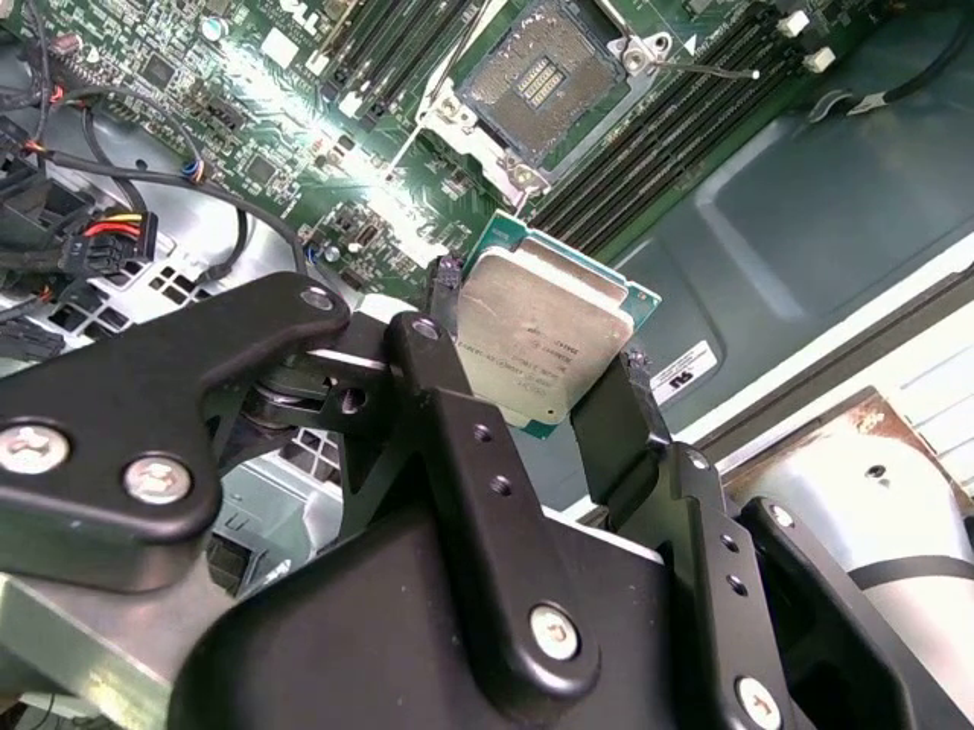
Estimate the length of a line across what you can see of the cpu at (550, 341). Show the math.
Actual size ≈ 4.1 cm
Edge pixels: (458, 292), (604, 370)
Apparent size = √((604 − 458)² + (370 − 292)²) = 166 px
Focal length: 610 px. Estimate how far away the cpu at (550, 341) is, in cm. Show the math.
Distance = focal length × actual size / apparent size = 610 × 4.1 / 166 = 15.1 cm
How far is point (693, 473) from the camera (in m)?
0.12
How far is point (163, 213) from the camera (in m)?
0.32
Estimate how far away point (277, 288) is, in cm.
10.6
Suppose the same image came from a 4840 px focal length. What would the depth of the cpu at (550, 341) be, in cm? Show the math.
Distance = focal length × actual size / apparent size = 4840 × 4.1 / 166 = 119.5 cm
